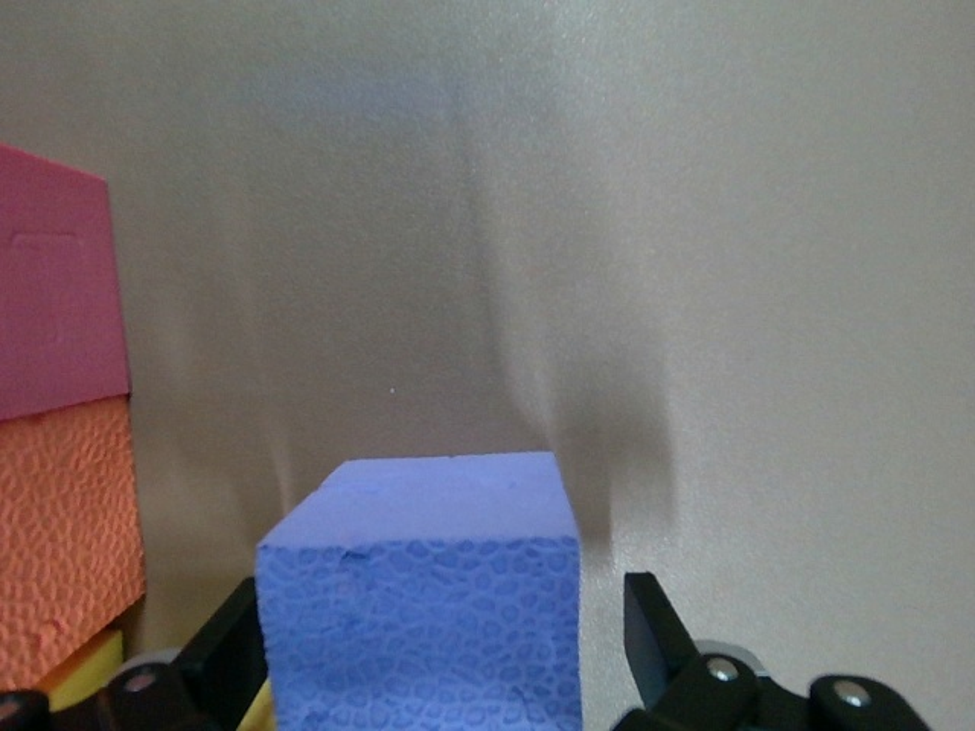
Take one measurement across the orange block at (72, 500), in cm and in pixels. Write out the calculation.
True size ≈ 5.9 cm
Edge pixels: (72, 407), (72, 652)
Size in pixels = 652 − 407 = 245 px
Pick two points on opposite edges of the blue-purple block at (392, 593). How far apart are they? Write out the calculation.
True size ≈ 5.8 cm
Edge pixels: (260, 596), (578, 591)
Size in pixels = √((578 − 260)² + (596 − 591)²) = 318 px
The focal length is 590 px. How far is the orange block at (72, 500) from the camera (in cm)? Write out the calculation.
Distance = focal length × true size / size in pixels = 590 × 5.9 / 245 = 14.2 cm
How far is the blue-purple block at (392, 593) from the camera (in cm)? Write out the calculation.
Distance = focal length × true size / size in pixels = 590 × 5.8 / 318 = 10.8 cm
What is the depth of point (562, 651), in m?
0.11
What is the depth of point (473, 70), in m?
0.16
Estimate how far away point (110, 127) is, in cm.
15.9
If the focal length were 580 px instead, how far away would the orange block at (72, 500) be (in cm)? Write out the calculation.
Distance = focal length × true size / size in pixels = 580 × 5.9 / 245 = 14.0 cm
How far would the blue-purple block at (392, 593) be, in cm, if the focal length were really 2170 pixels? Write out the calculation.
Distance = focal length × true size / size in pixels = 2170 × 5.8 / 318 = 39.6 cm
